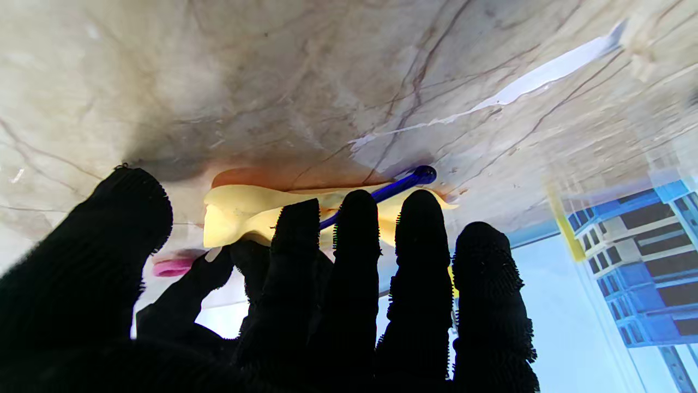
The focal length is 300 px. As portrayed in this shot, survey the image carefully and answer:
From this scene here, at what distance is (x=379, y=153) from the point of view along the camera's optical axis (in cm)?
12.5

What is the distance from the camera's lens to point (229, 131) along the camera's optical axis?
9.1 centimetres

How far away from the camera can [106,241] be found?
6.4cm

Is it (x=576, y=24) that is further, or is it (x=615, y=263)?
(x=615, y=263)

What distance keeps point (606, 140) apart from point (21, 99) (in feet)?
0.774

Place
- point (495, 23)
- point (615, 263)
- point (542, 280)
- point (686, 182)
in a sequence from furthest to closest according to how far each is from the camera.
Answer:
point (542, 280), point (615, 263), point (686, 182), point (495, 23)

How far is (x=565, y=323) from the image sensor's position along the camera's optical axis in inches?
15.88

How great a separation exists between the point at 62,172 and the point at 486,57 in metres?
0.134

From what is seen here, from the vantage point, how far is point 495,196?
23.2 cm

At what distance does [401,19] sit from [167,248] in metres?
0.198

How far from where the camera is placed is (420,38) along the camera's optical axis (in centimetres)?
7.1

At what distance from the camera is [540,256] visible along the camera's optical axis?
0.440m

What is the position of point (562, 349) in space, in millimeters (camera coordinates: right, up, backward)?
(303, -195, -404)

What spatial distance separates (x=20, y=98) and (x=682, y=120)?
10.48 inches

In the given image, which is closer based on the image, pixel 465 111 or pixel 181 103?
pixel 181 103

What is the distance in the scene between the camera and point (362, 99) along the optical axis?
8.9 cm

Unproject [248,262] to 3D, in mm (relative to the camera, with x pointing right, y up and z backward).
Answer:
(-53, -32, -169)

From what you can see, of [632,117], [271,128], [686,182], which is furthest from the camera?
[686,182]

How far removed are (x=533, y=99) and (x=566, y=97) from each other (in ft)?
0.049

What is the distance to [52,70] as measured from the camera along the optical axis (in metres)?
0.061

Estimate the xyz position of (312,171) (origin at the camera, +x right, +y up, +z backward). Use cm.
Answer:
(-1.2, 1.5, -12.8)

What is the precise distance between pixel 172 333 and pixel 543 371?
48.8 cm

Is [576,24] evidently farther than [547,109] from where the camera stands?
No
